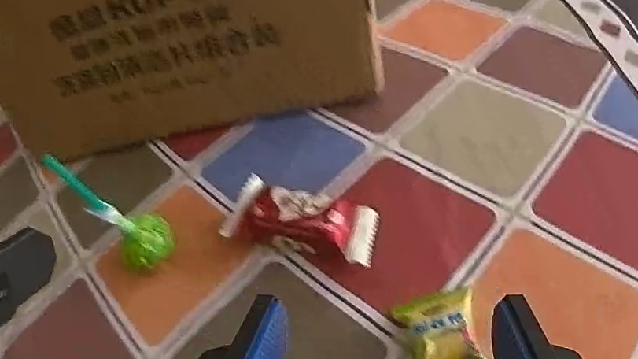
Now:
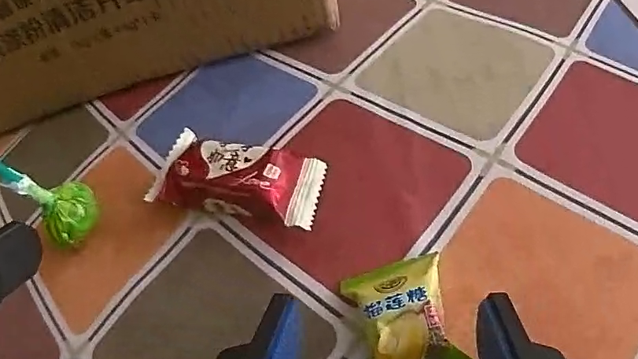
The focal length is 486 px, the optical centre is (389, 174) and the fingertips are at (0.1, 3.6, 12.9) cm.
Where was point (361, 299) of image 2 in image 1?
[410, 321]
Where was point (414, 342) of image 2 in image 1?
[454, 354]
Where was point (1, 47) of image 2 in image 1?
[75, 85]
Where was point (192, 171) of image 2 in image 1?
[266, 213]
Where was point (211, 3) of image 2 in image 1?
[275, 66]
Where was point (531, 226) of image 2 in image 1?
[543, 268]
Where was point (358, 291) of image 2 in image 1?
[407, 315]
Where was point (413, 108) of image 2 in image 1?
[447, 168]
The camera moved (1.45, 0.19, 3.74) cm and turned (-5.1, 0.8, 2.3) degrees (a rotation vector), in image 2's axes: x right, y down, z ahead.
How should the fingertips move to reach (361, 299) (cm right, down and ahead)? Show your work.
Match in image 1: (410, 321)
Lens distortion: small
Corrected for the turn = (410, 321) rotated by (5.1, -0.8, -2.3) degrees = (408, 274)
Disparity in x = 408 − 361 = 47 px
Pixels from centre = 408 − 389 = 19 px
Depth = (focal length × move right − pixels from centre × move ahead) ÷ disparity = (486 × 1.45 − 19 × 3.74) ÷ 47 = (704.7 − 71.06) ÷ 47 = 633.64 ÷ 47 = 13.5 cm
Right of the camera = (x − centre x) × depth ÷ focal length = (361 − 389) × 13.5 ÷ 486 = -0.8 cm
Down from the camera = (y − centre y) × depth ÷ focal length = (299 − 174) × 13.5 ÷ 486 = 3.5 cm
From the fingertips = (right, down, depth) − fingertips = (-0.8, 3.5, 13.5) − (0.1, 3.6, 12.9) = (-0.9, -0.1, 0.6) cm
Between the fingers? maybe
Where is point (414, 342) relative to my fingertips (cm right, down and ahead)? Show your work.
Match in image 1: (454, 354)
Lens distortion: too large to triangulate
Depth by eye ≈ 11.5 cm
Right of the camera ≈ 0.6 cm
Down from the camera ≈ 4.2 cm
From the fingertips = (right, down, depth) − fingertips = (0.6, 4.2, 11.5) − (0.1, 3.6, 12.9) = (0.5, 0.6, -1.4) cm
Between the fingers? yes
